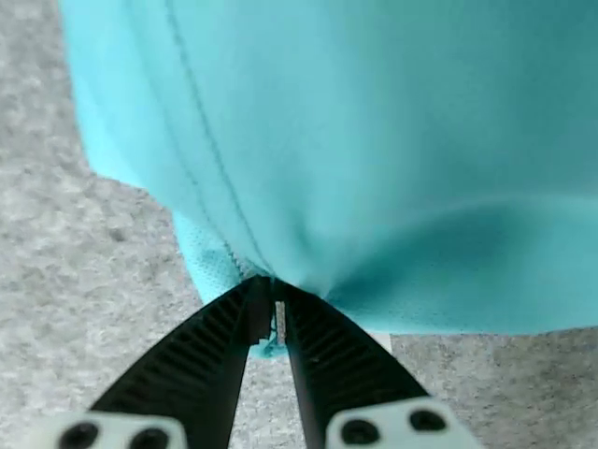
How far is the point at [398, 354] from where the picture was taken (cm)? 15.6cm.
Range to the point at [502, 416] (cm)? 18.6cm.
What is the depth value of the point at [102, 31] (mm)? 88mm.
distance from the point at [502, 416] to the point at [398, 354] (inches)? 2.8in.
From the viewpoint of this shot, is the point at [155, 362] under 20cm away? Yes.
